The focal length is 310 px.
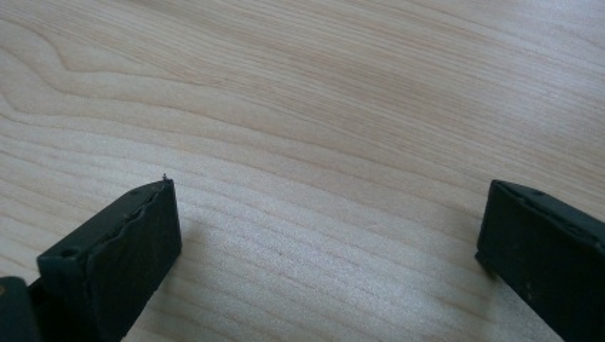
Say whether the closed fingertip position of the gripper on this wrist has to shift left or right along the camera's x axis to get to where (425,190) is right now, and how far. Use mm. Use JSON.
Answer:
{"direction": "right", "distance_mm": 33}

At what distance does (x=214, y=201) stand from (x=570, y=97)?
0.143m

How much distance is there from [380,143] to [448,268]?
0.047 metres

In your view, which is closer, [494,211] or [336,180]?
[494,211]

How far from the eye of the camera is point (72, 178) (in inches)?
4.25

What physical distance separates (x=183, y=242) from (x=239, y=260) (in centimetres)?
1.9

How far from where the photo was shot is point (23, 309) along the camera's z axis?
0.152 feet

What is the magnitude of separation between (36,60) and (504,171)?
0.193 m

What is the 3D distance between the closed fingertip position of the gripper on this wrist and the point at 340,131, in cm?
2.2

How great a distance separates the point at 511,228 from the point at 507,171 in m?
0.045

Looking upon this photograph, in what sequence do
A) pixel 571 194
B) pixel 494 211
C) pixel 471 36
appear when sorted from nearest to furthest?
pixel 494 211 → pixel 571 194 → pixel 471 36

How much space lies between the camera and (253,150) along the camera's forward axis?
113 millimetres

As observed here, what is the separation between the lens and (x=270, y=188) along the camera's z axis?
0.349 ft

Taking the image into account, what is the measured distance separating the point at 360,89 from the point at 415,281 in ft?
0.245

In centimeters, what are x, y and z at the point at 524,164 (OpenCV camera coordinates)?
(7.9, -0.2, 11.0)

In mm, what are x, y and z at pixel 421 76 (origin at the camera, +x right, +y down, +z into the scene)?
(50, -39, 128)

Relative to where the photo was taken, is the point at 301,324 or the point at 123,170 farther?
the point at 123,170

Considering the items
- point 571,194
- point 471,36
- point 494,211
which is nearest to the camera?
point 494,211

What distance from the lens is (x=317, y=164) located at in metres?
0.110

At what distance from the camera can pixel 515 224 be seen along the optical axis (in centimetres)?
7.1

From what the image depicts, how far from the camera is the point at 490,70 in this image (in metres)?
0.129

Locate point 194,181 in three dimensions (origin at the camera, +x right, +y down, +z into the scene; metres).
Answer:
(-0.037, 0.004, 0.108)

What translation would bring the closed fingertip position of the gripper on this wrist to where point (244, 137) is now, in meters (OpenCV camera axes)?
(-0.030, -0.019, 0.003)

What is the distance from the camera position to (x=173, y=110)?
121 mm

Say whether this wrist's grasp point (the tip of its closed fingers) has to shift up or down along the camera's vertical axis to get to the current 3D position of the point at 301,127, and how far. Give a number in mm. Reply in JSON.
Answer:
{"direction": "up", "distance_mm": 23}

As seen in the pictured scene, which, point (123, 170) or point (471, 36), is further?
point (471, 36)

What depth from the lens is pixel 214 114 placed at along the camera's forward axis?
120mm
